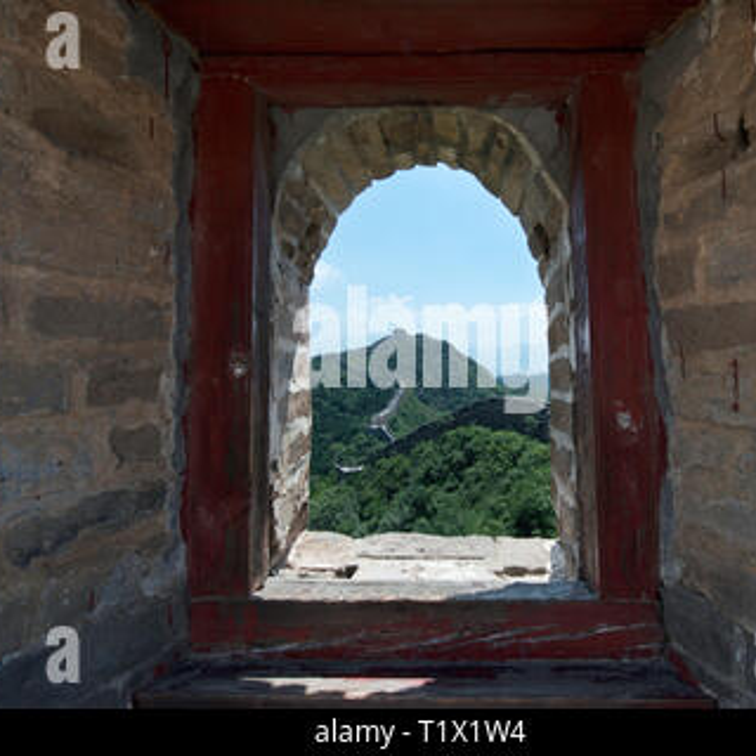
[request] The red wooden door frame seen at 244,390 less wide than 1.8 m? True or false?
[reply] true
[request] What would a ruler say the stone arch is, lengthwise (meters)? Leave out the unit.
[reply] 1.20
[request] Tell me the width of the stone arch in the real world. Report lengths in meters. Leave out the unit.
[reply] 0.75
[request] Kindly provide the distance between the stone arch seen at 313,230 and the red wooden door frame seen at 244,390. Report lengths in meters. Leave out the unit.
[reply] 0.62
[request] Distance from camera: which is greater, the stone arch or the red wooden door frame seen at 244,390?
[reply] stone arch
